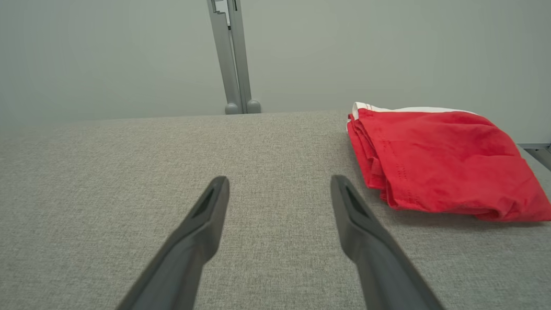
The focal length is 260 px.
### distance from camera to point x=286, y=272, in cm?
Approximately 18.6 cm.

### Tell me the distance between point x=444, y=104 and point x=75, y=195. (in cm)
Approximately 80.9 cm.

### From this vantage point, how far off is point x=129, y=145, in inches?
Approximately 13.2 in.

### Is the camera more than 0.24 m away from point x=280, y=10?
Yes.

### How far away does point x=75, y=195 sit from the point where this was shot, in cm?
Approximately 25.9 cm.

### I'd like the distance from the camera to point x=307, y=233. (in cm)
Approximately 21.1 cm.

